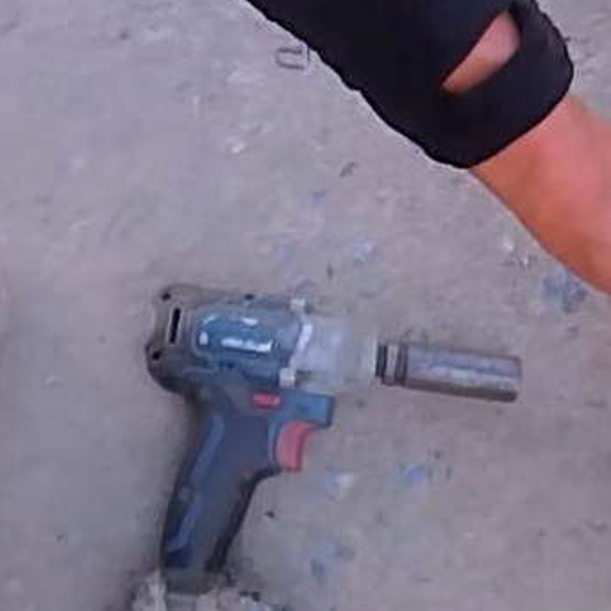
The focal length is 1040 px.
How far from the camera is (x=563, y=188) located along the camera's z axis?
1.227 ft

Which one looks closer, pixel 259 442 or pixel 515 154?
pixel 515 154

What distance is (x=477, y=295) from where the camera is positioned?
624mm

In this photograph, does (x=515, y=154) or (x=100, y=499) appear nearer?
(x=515, y=154)

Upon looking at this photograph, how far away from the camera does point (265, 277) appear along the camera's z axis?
634 millimetres

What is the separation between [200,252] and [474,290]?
0.551 ft

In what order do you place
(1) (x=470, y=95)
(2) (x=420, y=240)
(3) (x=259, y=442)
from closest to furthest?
(1) (x=470, y=95) → (3) (x=259, y=442) → (2) (x=420, y=240)

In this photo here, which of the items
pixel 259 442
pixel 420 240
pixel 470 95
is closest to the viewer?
pixel 470 95

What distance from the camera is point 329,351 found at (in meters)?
0.57

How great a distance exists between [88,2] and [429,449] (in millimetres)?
349

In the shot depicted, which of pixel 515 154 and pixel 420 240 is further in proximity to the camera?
pixel 420 240

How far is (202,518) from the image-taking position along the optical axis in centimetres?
55.4

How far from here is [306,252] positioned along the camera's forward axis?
0.63 meters

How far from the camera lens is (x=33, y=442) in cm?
62.2

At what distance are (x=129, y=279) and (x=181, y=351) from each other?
89 mm

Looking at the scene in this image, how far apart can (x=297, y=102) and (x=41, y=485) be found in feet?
0.92

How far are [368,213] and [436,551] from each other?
207mm

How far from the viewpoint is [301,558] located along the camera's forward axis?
1.941 ft

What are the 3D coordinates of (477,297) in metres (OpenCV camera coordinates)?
(0.104, -0.005, 0.624)

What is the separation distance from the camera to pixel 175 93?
665mm

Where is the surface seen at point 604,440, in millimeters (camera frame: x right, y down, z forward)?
(175, 79, 596)

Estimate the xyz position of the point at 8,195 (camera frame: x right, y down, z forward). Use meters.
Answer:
(-0.182, -0.067, 0.657)

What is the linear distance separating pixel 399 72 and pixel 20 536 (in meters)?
0.39
